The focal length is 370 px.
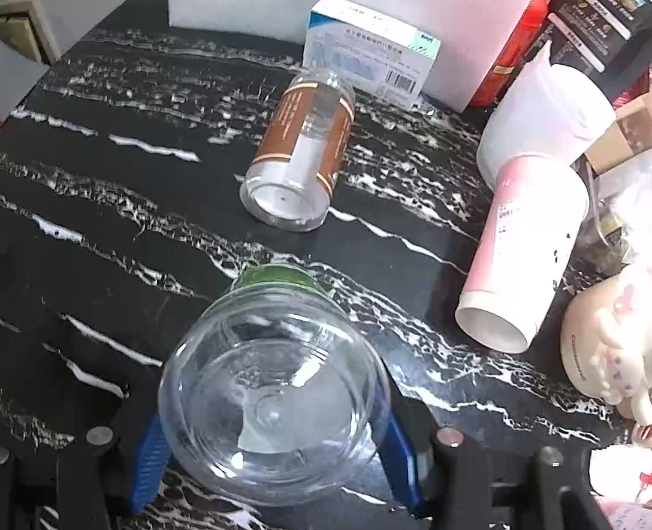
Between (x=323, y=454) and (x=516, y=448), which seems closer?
(x=323, y=454)

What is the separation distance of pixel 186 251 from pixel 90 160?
132 mm

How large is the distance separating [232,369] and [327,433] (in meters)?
0.03

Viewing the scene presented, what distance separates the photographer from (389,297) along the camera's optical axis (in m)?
0.27

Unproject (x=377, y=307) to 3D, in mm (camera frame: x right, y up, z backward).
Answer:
(38, -31, -265)

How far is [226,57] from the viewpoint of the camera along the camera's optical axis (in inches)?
13.26

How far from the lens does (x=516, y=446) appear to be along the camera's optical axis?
0.24 m

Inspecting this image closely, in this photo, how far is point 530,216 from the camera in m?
0.24

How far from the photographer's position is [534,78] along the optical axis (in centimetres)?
24.5

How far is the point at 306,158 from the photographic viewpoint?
228 mm

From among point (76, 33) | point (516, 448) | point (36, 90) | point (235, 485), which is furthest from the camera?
point (76, 33)

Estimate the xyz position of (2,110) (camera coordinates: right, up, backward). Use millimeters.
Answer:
(-744, 376, -559)

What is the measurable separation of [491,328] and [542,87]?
0.19 meters

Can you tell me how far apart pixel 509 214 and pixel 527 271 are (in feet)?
0.16

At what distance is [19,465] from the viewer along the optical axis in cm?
5.3

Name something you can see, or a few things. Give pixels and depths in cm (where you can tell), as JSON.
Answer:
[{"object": "green label", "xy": [277, 277]}, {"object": "white box", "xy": [371, 50], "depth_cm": 30.0}, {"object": "pink cup", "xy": [521, 247], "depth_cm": 22.9}]

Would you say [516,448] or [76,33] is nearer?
[516,448]

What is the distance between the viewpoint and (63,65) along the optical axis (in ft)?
0.99
